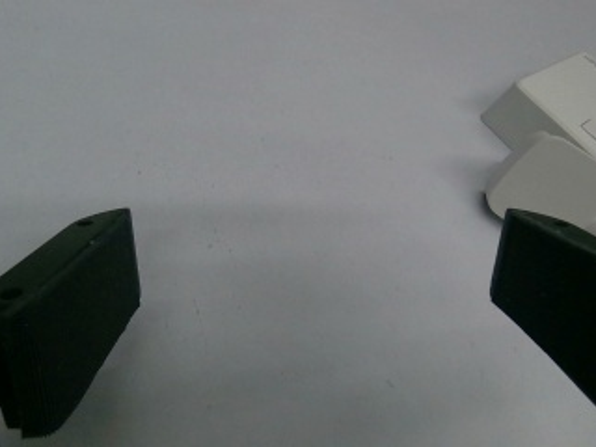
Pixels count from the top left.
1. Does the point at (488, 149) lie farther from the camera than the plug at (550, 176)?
Yes.
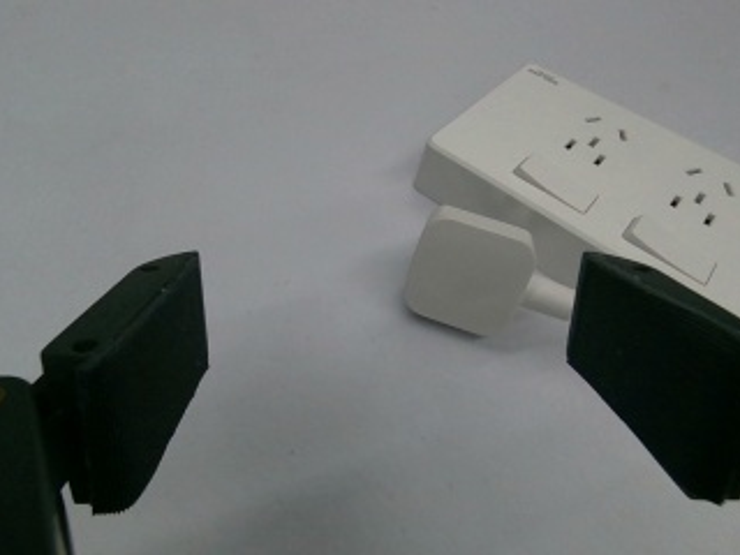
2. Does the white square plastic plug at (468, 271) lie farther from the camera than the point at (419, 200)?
No.
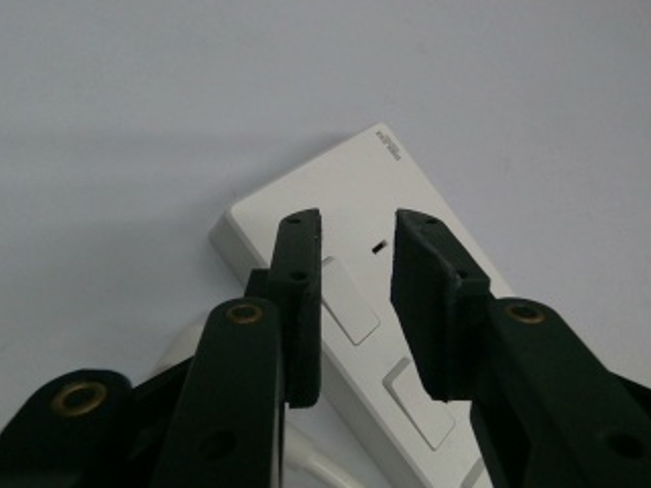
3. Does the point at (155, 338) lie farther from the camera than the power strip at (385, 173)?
No.
